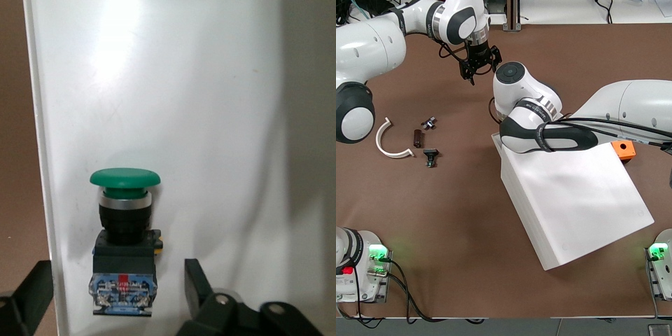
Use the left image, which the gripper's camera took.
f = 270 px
hand-frame displacement to the drawer at (204,105): 0.052m right / 0.098m up / 0.011m forward.
gripper-frame up/down to the button at (124,232): 0.027m up.
the button at (124,232) offset left or right: 0.004m right.
